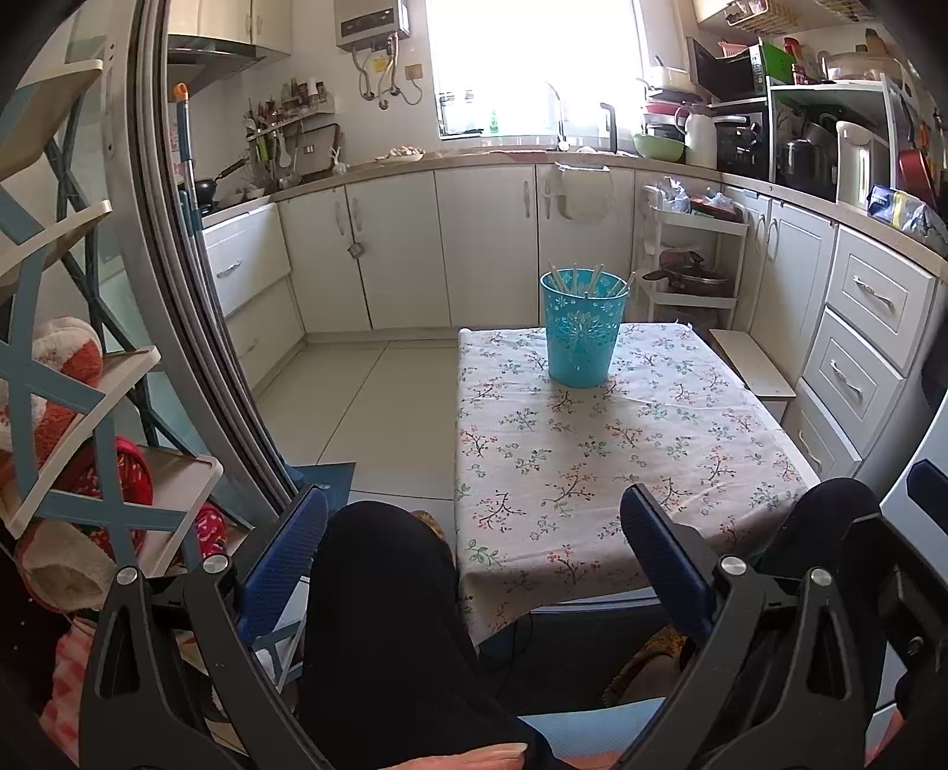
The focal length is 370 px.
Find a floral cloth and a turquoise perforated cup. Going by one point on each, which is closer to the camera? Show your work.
Floral cloth: at (623, 468), depth ≈ 41.7 cm
Turquoise perforated cup: at (583, 329), depth ≈ 49.8 cm
Compare the depths: 41.7 < 49.8
Closer to the camera: floral cloth
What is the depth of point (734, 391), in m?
0.507
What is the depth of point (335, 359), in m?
1.573
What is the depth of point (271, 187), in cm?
154.3
